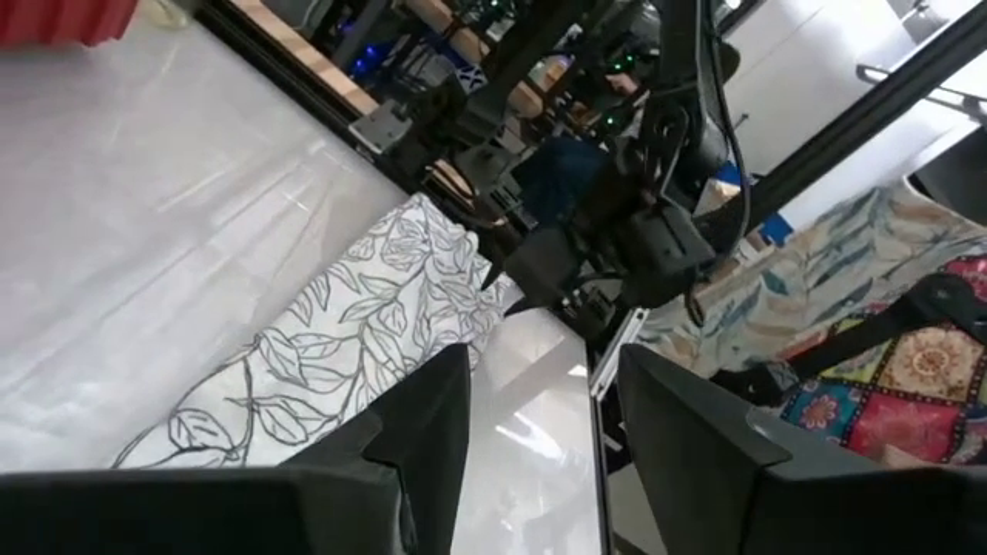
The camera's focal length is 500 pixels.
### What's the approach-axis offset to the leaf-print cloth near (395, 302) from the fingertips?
About 34.3 centimetres.

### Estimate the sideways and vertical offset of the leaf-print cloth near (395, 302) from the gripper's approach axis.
Left: 10.9 centimetres, down: 12.5 centimetres.

